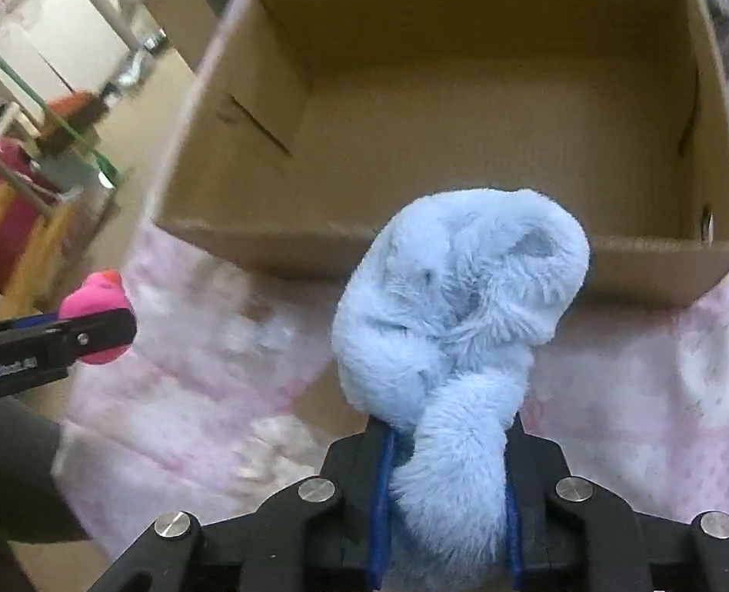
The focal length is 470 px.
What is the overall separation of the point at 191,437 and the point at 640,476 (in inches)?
9.90

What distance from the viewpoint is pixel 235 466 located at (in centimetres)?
25.8

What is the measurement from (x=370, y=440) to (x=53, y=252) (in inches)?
64.44

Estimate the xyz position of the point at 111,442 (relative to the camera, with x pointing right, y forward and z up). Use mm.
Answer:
(-176, 280, -99)

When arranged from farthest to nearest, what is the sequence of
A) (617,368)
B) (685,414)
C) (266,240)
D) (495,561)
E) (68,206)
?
1. (68,206)
2. (266,240)
3. (617,368)
4. (685,414)
5. (495,561)

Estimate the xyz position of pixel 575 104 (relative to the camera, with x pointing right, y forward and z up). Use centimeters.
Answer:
(13.7, 27.4, 12.8)

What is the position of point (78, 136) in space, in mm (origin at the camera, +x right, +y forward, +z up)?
(-1080, 1440, 558)

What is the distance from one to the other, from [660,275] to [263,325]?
232 millimetres

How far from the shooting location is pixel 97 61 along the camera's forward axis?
7.038 feet

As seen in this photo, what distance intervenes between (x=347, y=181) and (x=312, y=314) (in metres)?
0.10

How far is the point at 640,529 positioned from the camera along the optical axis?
2.36 inches

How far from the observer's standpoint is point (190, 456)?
0.862 feet

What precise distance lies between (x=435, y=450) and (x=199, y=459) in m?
0.22

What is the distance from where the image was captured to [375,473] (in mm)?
86

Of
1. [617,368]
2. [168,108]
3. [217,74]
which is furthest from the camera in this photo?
[168,108]

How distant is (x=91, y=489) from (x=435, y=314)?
0.32 metres

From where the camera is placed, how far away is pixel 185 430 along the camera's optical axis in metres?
0.28

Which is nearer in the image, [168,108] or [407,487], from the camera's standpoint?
[407,487]

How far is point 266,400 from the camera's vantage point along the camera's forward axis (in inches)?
10.98

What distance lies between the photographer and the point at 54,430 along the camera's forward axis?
1.056 feet

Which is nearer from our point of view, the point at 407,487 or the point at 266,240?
the point at 407,487

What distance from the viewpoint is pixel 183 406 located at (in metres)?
0.30

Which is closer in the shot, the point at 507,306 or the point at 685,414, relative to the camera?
the point at 507,306
